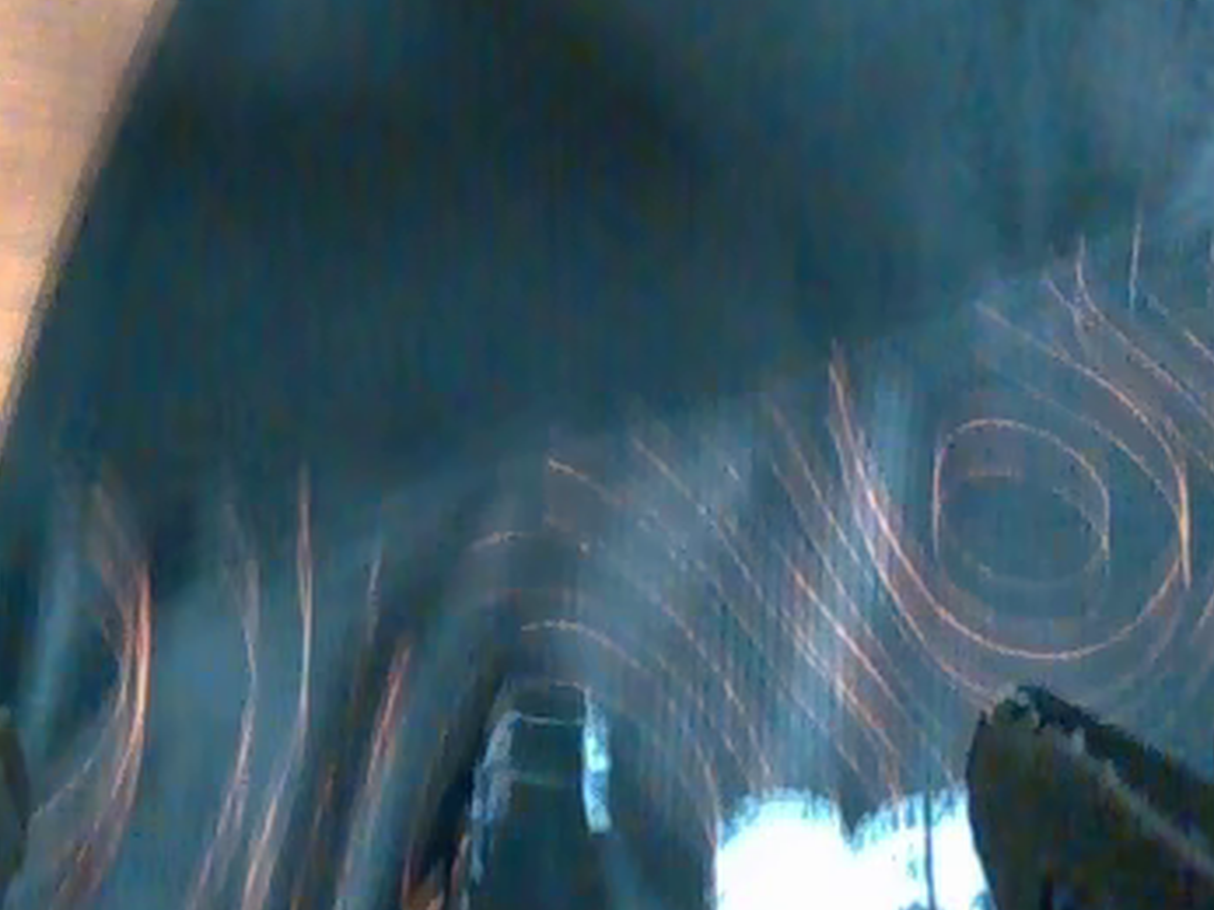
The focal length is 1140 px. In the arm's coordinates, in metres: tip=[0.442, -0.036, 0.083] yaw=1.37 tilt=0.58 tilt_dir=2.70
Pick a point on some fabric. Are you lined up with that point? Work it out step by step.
Fabric: at (715, 337)
Where the gripper would land: (405, 619)
Gap right in the image: about 0.052 m
Gap up in the image: about 0.047 m
Image right, in the arm's axes = (cos(yaw), sin(yaw)) = (cos(1.37), sin(1.37)) = (0.199, 0.980)
Image up, in the arm's axes = (-sin(yaw), cos(yaw)) = (-0.980, 0.199)
Move = gap right * image right + gap up * image up = 0.052 * (0.199, 0.980) + 0.047 * (-0.980, 0.199) = (-0.036, 0.060) m
New position = tip + move = (0.442, -0.036) + (-0.036, 0.060) = (0.406, 0.024) m
Length of the move = sqrt((-0.036)^2 + 0.060^2) = 0.070 m
Lined up (within 0.02 m)? 0.070 >= 0.02, so no
